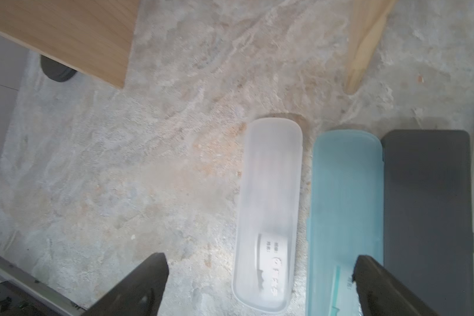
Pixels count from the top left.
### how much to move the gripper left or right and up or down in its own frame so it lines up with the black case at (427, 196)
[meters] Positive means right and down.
[0.17, 0.04]

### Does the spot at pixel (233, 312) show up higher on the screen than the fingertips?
no

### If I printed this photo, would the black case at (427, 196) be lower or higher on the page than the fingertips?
higher

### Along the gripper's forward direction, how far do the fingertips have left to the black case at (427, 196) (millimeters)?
95

